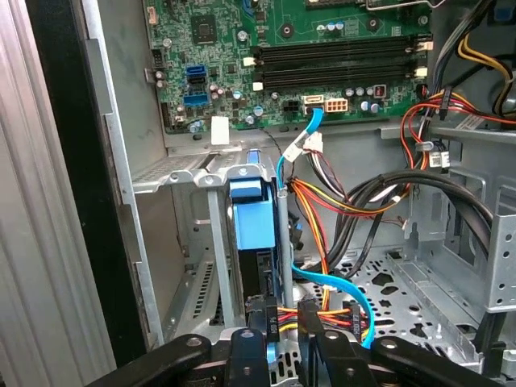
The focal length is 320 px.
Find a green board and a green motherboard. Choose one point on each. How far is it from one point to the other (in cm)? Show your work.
Green board: pixel (201, 28), depth ≈ 27.7 cm
Green motherboard: pixel (251, 62), depth ≈ 26.8 cm
Offset across the image ≈ 5.5 cm
Depth offset = 27.7 − 26.8 = 0.9 cm
Total distance = √(offset across the image² + depth offset²) = √(5.5² + 0.9²) = 5.6 cm
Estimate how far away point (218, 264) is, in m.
0.186
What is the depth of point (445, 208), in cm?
28.0
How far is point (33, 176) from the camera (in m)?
0.330
